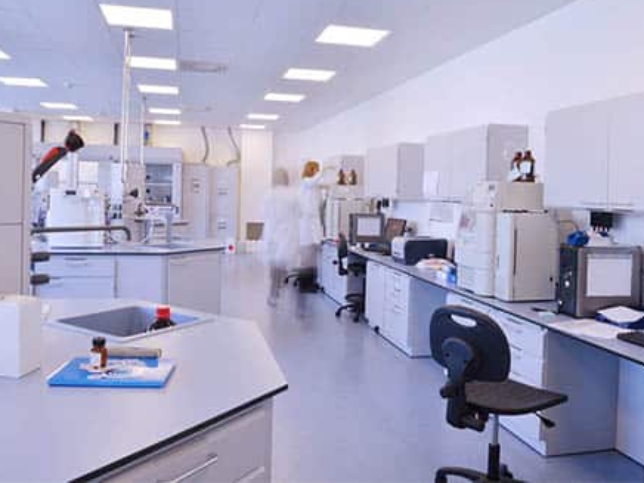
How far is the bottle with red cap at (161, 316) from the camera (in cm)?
220.9
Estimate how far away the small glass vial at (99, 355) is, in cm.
160.3
